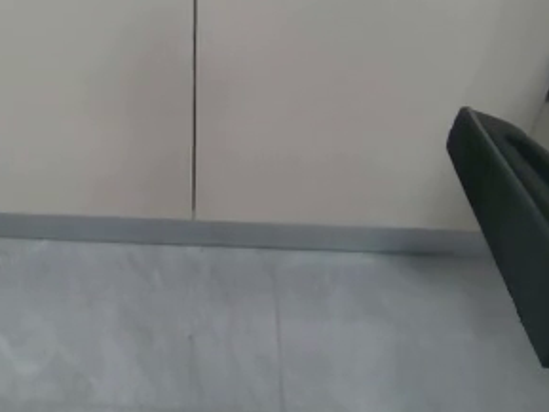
How far is the spot at pixel (196, 188) away from the white double cabinet doors at (202, 4)?
284mm.
Range to the white double cabinet doors at (202, 4)?
657mm.
Say the depth of the spot at pixel (196, 188).
861mm.
which one is more distant the spot at pixel (141, 107) or the spot at pixel (14, 274)
The spot at pixel (14, 274).
Depth estimate for the spot at pixel (25, 363), please.
832mm.
Please tell me the depth of the spot at pixel (183, 346) as seen from the camera.
886mm.
Compare the depth of the spot at pixel (411, 67) and the spot at pixel (143, 293); which is closer to the camera?
The spot at pixel (411, 67).
